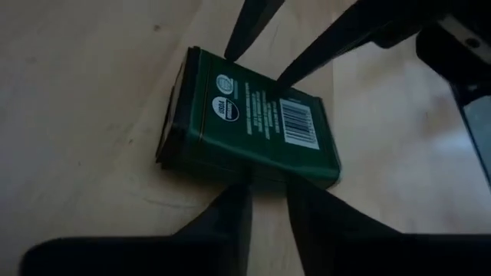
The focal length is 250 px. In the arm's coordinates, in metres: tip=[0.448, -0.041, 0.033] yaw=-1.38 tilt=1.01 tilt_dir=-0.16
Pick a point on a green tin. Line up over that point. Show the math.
Green tin: pixel (239, 127)
Where the gripper would land: (270, 183)
Error right in the image ≈ -0.020 m
Error up in the image ≈ 0.019 m
Image right, in the arm's axes = (cos(yaw), sin(yaw)) = (cos(-1.38), sin(-1.38)) = (0.190, -0.982)
Image up, in the arm's axes = (-sin(yaw), cos(yaw)) = (0.982, 0.190)
Move = error right × image right + error up × image up = -0.020 × (0.190, -0.982) + 0.019 × (0.982, 0.190) = (0.015, 0.023) m
Goal = tip + move = (0.448, -0.041) + (0.015, 0.023) = (0.463, -0.018) m
Distance to move = √(0.015² + 0.023²) = 0.027 m
Lined up already (within 0.02 m)? 0.027 ≥ 0.02, so no
